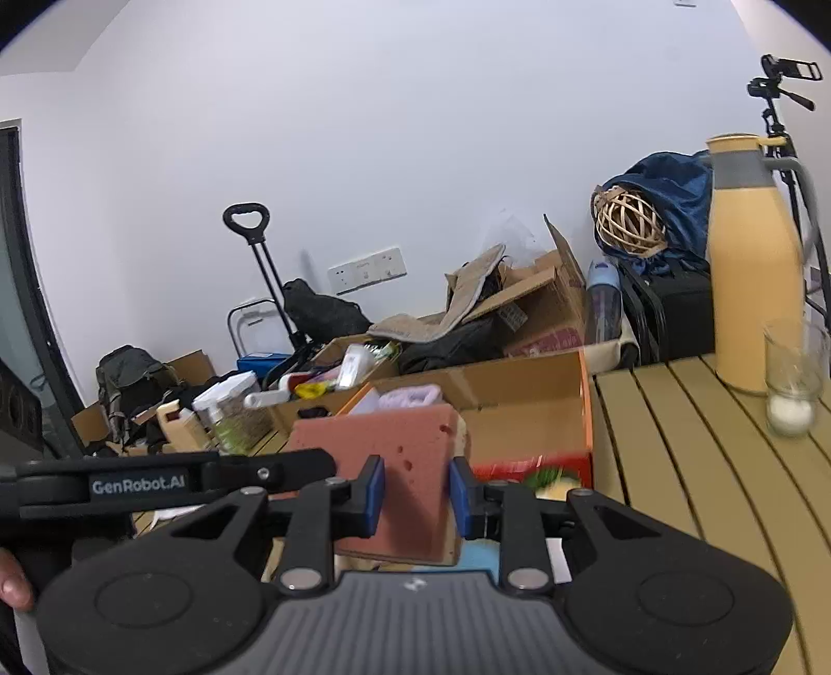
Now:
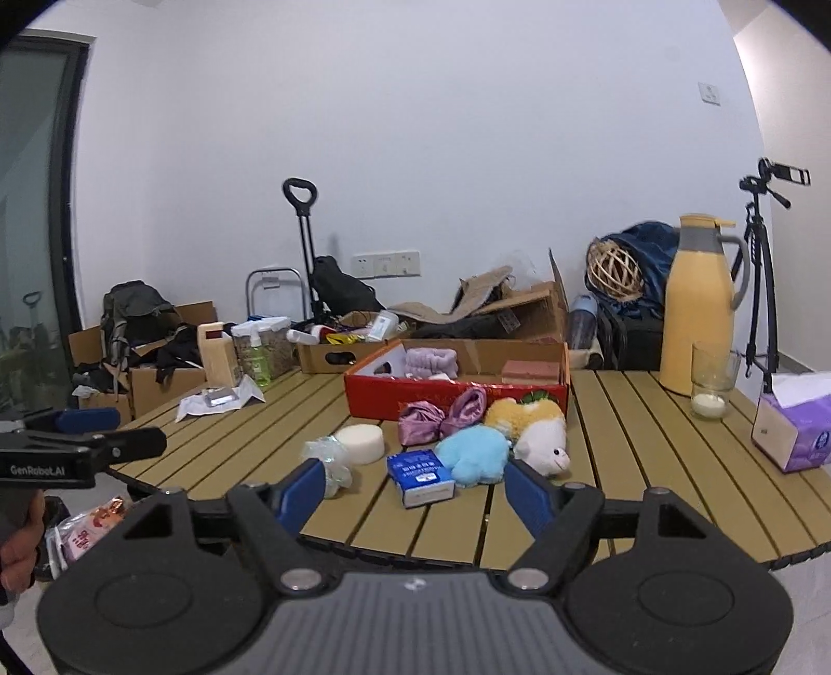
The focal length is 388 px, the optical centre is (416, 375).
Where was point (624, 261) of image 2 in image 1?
[637, 208]
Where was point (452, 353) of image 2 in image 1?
[435, 391]
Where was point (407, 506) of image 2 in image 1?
out of view
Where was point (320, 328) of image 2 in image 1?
[289, 378]
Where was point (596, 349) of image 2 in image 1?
[628, 336]
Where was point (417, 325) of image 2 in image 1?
[403, 346]
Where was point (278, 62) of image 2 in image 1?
[200, 85]
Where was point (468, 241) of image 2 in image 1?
[451, 223]
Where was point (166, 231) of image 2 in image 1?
[140, 288]
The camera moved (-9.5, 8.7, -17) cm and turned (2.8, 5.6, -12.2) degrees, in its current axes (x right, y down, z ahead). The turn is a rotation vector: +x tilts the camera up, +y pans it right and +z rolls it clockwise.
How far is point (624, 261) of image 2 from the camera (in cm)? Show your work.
In image 1: (637, 208)
Lens distortion: too large to triangulate
Depth by eye ≈ 97.1 cm
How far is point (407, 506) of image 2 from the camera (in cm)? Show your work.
In image 1: out of view, so can't triangulate
Depth by eye ≈ 36.2 cm
